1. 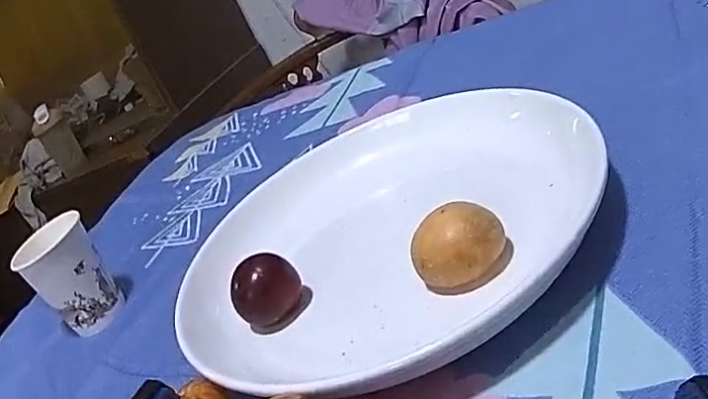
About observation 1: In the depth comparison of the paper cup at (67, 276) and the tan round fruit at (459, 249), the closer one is the tan round fruit.
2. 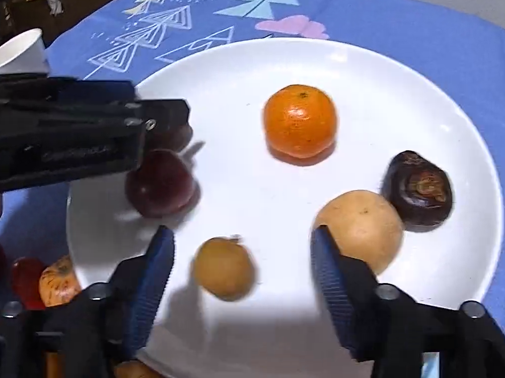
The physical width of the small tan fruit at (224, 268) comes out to 3.0 cm.
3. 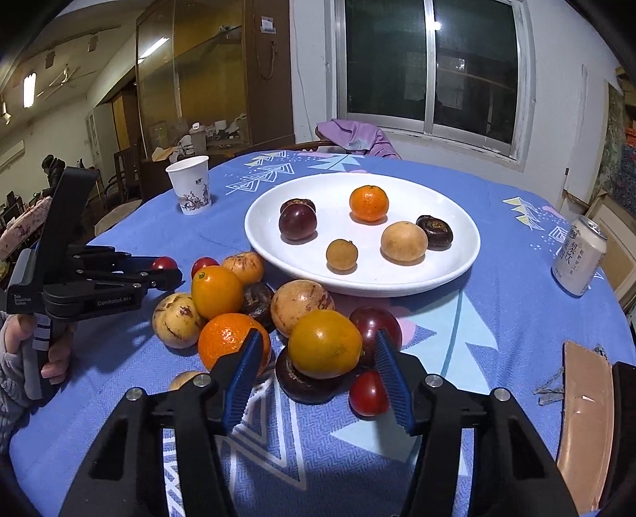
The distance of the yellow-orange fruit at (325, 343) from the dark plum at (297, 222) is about 15.1 cm.
